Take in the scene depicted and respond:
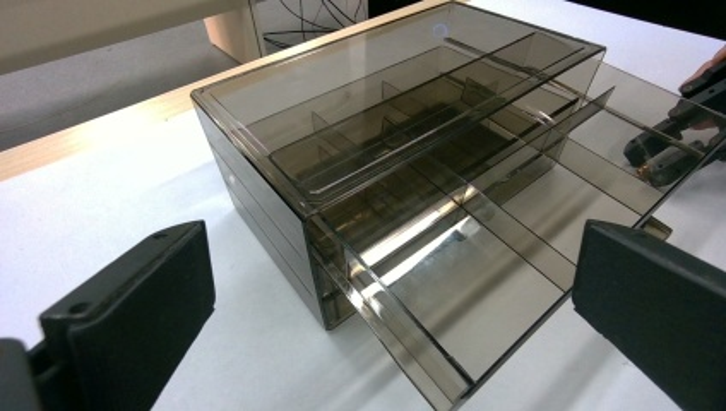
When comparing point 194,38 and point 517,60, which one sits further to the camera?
point 194,38

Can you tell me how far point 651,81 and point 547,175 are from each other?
9.21 inches

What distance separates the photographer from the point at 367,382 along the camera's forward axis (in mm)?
201

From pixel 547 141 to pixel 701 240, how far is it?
129 millimetres

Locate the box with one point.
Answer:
[386, 129]

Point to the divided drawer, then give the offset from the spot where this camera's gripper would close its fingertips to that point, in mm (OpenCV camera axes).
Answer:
[505, 283], offset (84, 43, 129)

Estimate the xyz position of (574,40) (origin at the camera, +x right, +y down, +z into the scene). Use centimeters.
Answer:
(14.3, -11.2, 24.9)

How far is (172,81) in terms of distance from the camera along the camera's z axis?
73.14 inches

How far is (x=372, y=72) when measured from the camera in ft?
0.986

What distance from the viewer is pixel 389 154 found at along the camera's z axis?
0.576ft

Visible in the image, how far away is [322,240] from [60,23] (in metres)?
1.572

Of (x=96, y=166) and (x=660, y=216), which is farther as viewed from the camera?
(x=96, y=166)

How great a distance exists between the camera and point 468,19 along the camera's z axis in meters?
0.303

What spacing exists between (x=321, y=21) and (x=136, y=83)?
1.068 meters

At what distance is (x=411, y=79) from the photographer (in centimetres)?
33.1

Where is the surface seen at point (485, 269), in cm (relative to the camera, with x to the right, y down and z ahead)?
(8.2, 4.3, 25.0)

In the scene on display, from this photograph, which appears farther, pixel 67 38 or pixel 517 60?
pixel 67 38

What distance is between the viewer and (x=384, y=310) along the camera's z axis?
0.143 m

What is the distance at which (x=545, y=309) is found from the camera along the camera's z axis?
0.753ft
